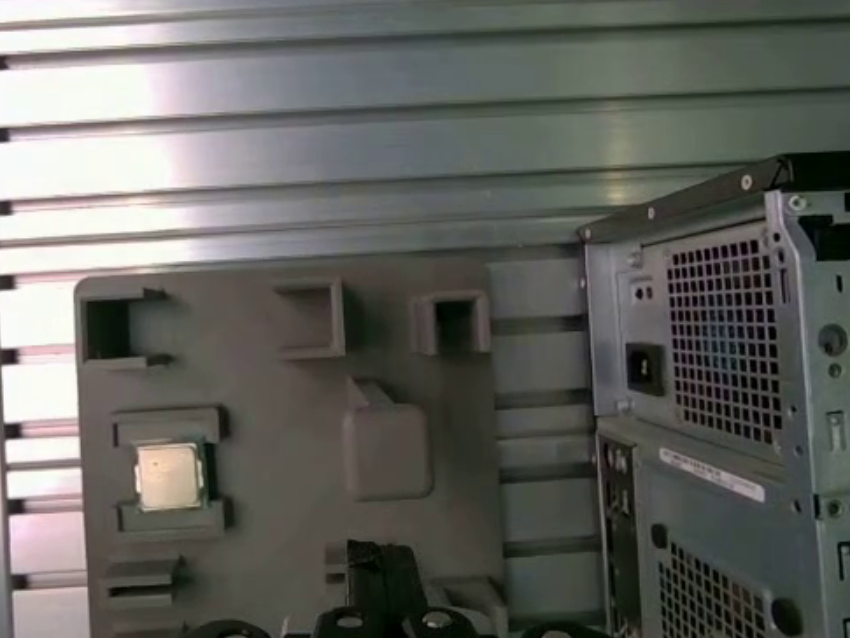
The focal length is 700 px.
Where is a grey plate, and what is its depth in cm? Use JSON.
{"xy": [290, 430], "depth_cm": 36.6}
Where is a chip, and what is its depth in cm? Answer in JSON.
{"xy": [167, 474], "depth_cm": 35.1}
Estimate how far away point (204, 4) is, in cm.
38.1
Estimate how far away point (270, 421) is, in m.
0.37
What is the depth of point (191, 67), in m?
0.38
